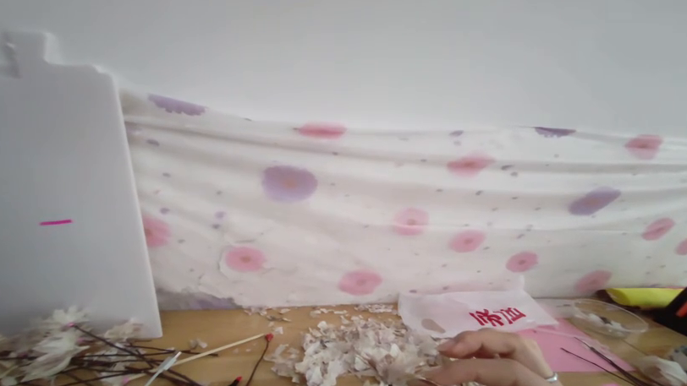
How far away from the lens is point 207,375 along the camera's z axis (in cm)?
34.8

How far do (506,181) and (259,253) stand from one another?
0.510 m

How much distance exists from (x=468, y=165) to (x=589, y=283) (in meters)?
0.612

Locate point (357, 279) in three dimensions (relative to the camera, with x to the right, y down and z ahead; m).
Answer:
(0.031, 0.252, 0.551)

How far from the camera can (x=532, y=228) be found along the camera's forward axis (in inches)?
22.60

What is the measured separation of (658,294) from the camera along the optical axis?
2.109 ft

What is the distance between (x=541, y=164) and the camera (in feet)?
1.724

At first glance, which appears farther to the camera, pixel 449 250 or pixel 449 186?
pixel 449 250

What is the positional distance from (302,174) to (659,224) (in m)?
0.829

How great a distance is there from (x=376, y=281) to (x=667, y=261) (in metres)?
0.805

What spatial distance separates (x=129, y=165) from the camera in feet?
1.284

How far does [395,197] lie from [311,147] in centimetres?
19.0

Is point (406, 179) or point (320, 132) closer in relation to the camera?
point (320, 132)

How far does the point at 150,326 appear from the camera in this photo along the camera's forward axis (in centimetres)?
41.5

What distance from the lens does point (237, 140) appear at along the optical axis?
426 millimetres

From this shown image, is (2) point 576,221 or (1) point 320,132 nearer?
(1) point 320,132

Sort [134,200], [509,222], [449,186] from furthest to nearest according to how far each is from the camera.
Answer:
[509,222], [449,186], [134,200]

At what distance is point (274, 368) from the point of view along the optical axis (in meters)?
0.358

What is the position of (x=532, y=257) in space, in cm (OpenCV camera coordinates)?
(44.3, 20.1, 61.3)

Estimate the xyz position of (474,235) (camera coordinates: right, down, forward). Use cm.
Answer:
(27.9, 12.2, 56.2)

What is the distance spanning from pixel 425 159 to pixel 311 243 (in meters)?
0.292

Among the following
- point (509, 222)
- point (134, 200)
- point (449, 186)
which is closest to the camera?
point (134, 200)

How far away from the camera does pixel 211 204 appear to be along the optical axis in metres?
0.453
